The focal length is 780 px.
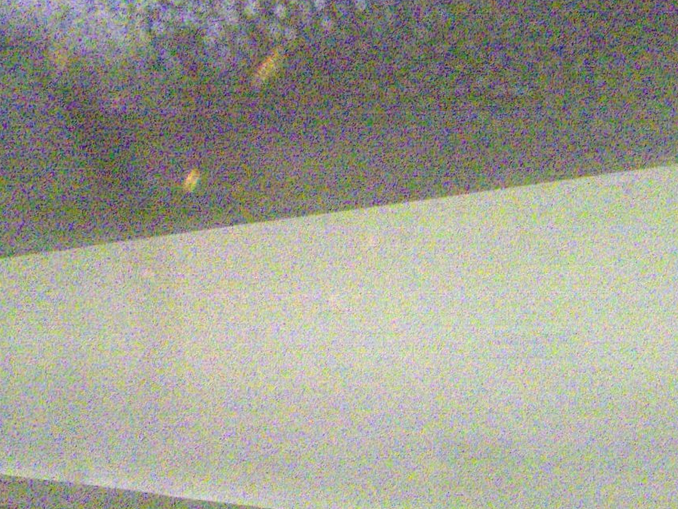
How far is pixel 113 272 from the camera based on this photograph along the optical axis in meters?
10.7

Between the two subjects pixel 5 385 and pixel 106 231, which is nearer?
pixel 106 231

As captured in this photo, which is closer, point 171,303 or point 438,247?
point 438,247

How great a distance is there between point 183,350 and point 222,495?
185 centimetres

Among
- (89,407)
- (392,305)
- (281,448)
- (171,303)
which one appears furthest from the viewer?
(89,407)

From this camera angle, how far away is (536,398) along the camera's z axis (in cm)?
667

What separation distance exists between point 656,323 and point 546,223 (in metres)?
1.25

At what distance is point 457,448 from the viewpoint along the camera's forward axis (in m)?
7.04

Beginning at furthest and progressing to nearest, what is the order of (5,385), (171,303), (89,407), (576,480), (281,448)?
(5,385)
(89,407)
(171,303)
(281,448)
(576,480)

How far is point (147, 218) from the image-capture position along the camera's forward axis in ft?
32.7

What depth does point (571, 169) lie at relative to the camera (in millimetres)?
6382

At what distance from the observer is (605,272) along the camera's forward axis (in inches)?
249

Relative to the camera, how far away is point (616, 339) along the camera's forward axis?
6.19 m

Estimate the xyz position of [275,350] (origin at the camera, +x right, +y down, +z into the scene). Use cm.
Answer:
(-69, 103, 889)

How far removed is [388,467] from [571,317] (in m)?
2.33

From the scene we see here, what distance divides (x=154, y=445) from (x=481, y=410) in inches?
183

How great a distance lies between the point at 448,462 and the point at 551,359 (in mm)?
1381

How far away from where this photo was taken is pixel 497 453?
676 cm

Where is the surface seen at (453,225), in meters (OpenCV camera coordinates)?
(1.06, -0.26, 7.25)

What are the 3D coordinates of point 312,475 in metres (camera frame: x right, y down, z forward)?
(-0.27, 2.19, 8.08)

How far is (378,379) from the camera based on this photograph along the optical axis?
785 cm

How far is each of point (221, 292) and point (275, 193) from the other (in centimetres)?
150

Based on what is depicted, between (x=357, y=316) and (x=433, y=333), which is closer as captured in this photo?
(x=433, y=333)
